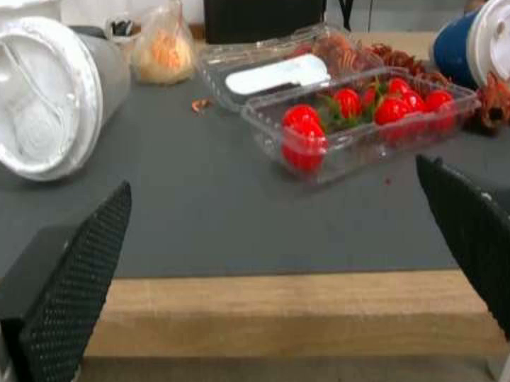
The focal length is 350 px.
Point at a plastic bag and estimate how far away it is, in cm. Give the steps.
Pixel: (163, 53)
Opposite edges: (138, 38), (192, 41)
Span in pixels = sqrt((192 - 138)^2 + (41 - 38)^2) = 54 px
Physical span: about 7.0 cm
Distance = focal length * physical span / span in pixels = 350 * 7.0 / 54 = 45.4 cm
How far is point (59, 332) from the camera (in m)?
0.076
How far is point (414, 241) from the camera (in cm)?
20.1
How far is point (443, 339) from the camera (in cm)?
16.2
